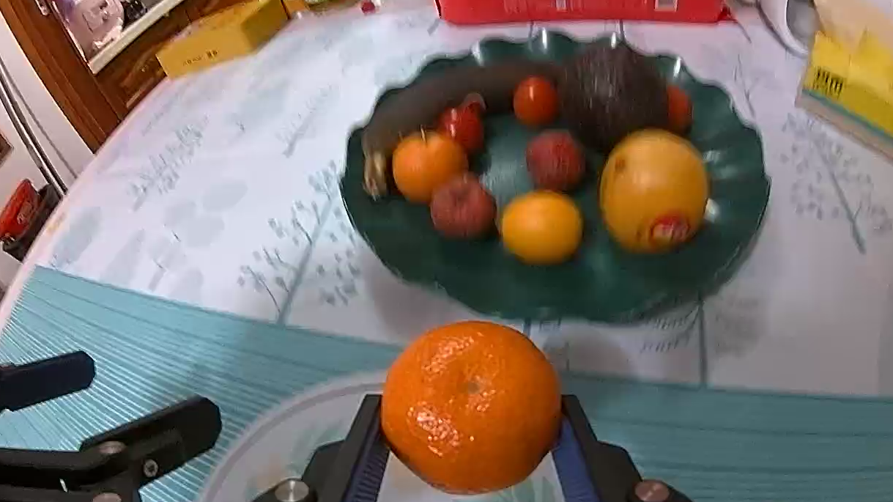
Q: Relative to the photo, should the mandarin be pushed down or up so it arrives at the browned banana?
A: up
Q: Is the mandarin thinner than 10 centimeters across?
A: yes
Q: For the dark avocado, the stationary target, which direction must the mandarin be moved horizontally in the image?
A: right
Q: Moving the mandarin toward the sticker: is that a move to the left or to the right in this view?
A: right
